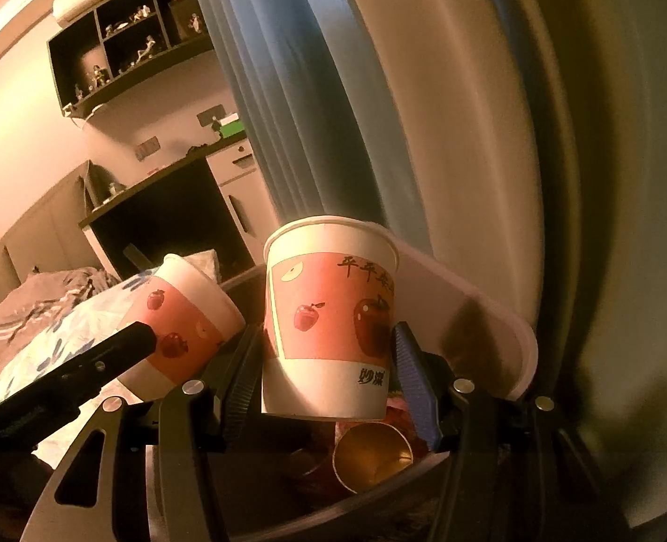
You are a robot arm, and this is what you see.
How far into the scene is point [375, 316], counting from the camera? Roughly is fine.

11 cm

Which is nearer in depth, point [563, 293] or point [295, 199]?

Point [563, 293]

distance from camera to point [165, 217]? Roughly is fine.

133 cm

